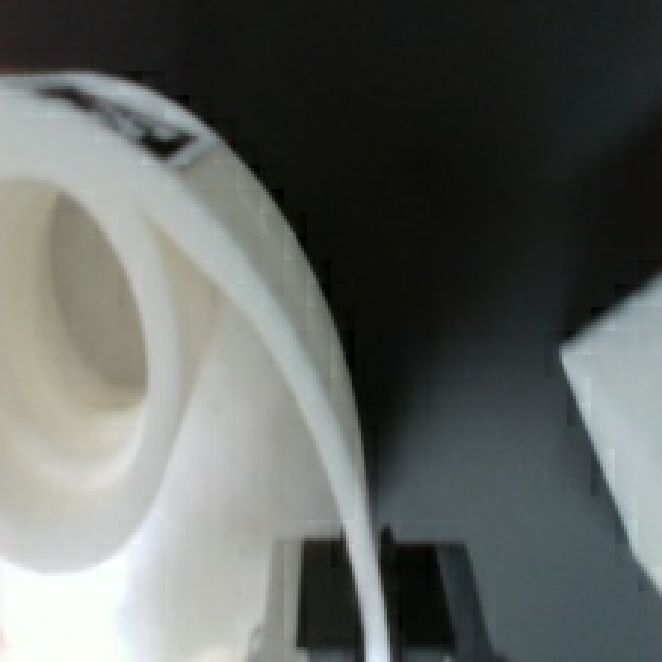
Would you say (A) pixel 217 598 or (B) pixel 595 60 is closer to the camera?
(B) pixel 595 60

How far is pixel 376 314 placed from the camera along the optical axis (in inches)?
3.62

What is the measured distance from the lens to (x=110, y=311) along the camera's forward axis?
10.0 centimetres

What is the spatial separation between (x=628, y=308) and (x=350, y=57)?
6.3 centimetres

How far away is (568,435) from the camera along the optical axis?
0.099 m

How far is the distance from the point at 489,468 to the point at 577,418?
0.064 ft

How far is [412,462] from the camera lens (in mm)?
98

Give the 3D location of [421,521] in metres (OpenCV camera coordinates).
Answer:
(0.018, 0.024, 0.100)

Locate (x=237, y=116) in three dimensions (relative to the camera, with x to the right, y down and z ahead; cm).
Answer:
(-1.8, -2.1, 8.4)

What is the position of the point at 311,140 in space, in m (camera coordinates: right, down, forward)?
(-0.004, -0.019, 0.086)

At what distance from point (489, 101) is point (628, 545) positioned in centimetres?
6.6

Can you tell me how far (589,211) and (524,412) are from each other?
0.084 ft

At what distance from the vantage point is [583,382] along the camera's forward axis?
0.093m

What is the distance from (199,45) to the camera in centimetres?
8.1

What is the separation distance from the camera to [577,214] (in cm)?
9.2

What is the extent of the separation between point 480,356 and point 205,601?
0.232 ft

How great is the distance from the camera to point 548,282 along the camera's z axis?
94 millimetres

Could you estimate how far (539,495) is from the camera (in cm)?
10.1

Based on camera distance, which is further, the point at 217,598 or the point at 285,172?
the point at 217,598
